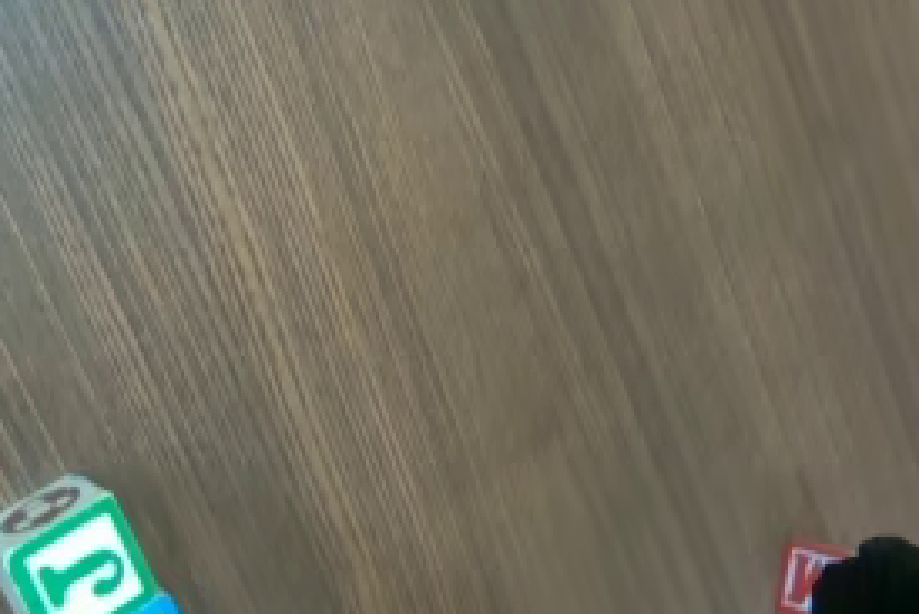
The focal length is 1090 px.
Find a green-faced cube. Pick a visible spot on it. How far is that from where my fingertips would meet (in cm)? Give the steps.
Where the fingertips would meet: pixel (309, 597), depth ≈ 9.5 cm
Green-faced cube: pixel (62, 548), depth ≈ 25.8 cm
Forward = object depth - fingertip depth = 25.8 - 9.5 = 16.3 cm
Right of the fingertips ≈ -6.0 cm
Down from the fingertips ≈ 4.6 cm
Straight-line distance = √(forward² + right² + down²) = √(16.3² + (-6.0)² + 4.6²) = 18.0 cm
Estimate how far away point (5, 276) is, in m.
0.28
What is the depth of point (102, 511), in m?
0.26
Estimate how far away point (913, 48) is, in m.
0.49
